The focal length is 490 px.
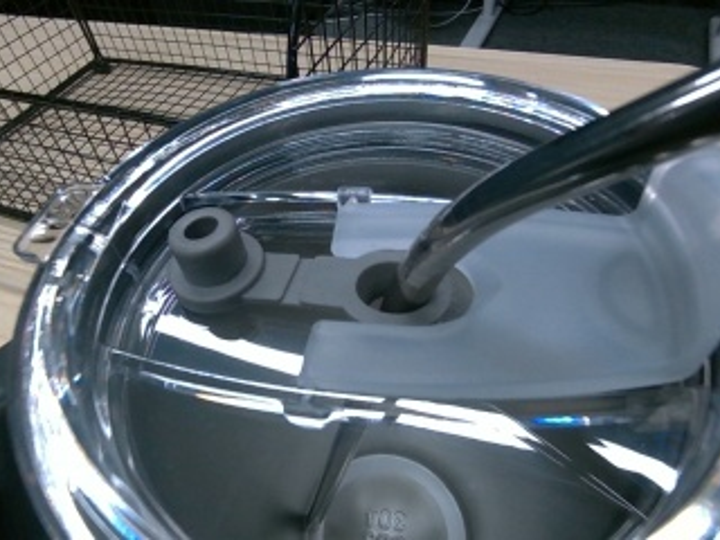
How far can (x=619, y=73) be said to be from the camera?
1.259 ft

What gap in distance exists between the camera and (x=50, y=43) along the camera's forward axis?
0.495m

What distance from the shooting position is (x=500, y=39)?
1.772 meters

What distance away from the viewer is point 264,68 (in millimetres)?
430

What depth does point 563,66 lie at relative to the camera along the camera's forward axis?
0.396 meters

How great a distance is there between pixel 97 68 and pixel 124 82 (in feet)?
0.158

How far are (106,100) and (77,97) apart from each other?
3.1 cm

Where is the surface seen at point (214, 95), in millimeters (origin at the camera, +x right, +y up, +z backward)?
(-123, 148, -406)

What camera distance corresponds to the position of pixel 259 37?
1.546 ft

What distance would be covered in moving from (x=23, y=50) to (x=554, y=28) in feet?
5.913

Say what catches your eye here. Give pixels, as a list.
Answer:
- clear lid (196, 394)
- metal straw (586, 136)
- tumbler (214, 365)

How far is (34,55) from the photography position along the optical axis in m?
0.483

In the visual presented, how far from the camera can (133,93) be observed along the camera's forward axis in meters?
0.419

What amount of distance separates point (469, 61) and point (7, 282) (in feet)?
1.218

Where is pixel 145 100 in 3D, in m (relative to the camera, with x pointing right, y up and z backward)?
(-0.185, 0.147, -0.410)
